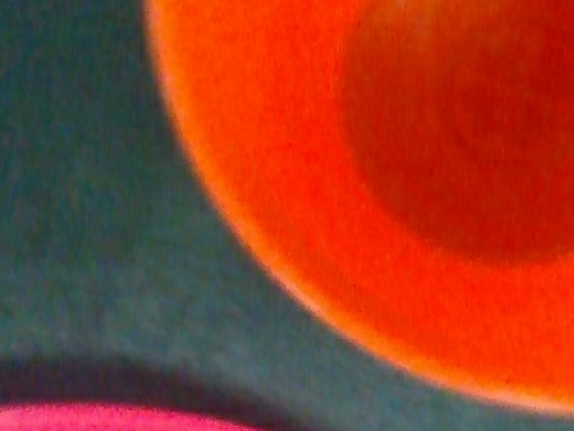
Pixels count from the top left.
Give the depth of the spot at [262, 381] relative to the camera. (Unit: mm) A rough figure will do.
=> 179 millimeters
what depth is the spot at [399, 93] at
(Unit: mm) A rough figure will do.
=> 177 millimeters
Tell me the distance between the spot at [100, 72] and the spot at [119, 360]. (Unit: mm) A rough figure will do.
=> 45 millimeters
What distance separates the spot at [132, 74] from the camera, in mm? A rough figure will do.
=> 182 millimeters
